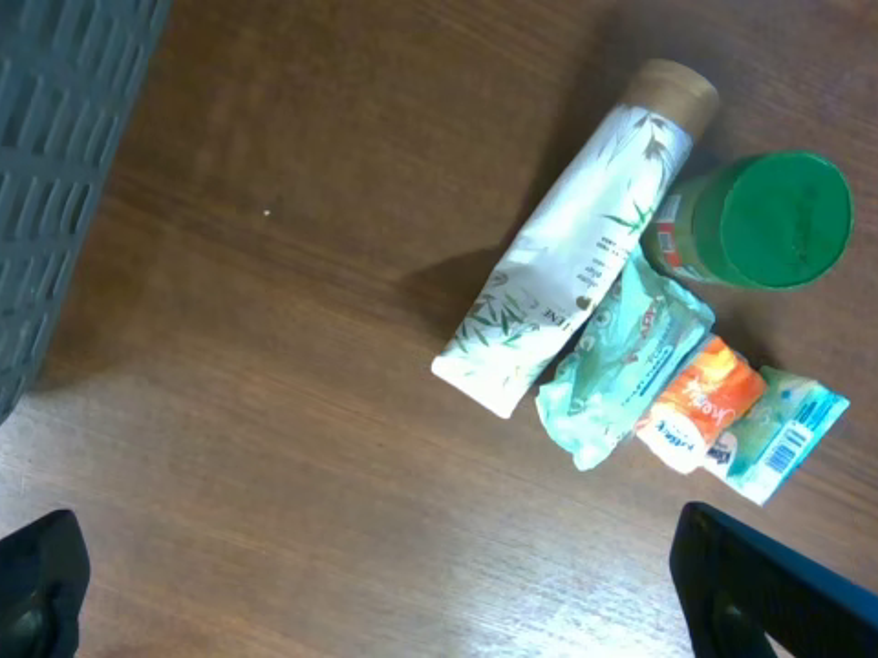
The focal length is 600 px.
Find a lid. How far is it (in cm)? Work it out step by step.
Pixel: (787, 218)
Endpoints: (785, 152), (785, 287)
Size in the image = 287 - 152 = 135 px
True size ≈ 6.4 cm
Distance = focal length × true size / size in the image = 600 × 6.4 / 135 = 28.4 cm
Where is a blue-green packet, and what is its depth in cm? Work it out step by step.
Pixel: (648, 326)
Endpoints: (555, 441), (677, 283)
Size in the image = √((677 - 555)² + (441 - 283)²) = 200 px
True size ≈ 11.9 cm
Distance = focal length × true size / size in the image = 600 × 11.9 / 200 = 35.7 cm
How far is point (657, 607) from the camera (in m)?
0.403
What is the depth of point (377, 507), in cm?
38.5
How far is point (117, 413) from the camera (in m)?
0.369
